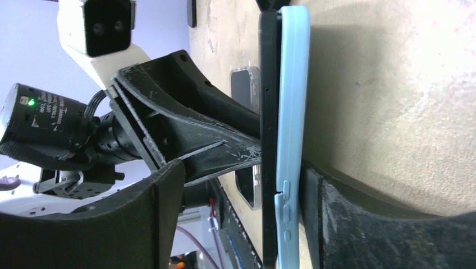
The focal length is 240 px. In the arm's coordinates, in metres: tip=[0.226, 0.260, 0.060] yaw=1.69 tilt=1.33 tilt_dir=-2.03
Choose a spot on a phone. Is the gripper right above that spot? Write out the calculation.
Phone: pixel (245, 75)
Spot straight below the gripper: (311, 154)
Offset right in the image ≈ -0.103 m
Offset up in the image ≈ 0.044 m
Image right, in the arm's axes = (cos(yaw), sin(yaw)) = (cos(1.69), sin(1.69)) = (-0.119, 0.993)
Image up, in the arm's axes = (-sin(yaw), cos(yaw)) = (-0.993, -0.119)
Move = offset right · image right + offset up · image up = -0.103 · (-0.119, 0.993) + 0.044 · (-0.993, -0.119) = (-0.031, -0.108) m
New position = tip + move = (0.226, 0.260) + (-0.031, -0.108) = (0.195, 0.152) m
Distance to move = √((-0.031)² + (-0.108)²) = 0.112 m
Lined up (within 0.02 m)? 0.112 ≥ 0.02, so no
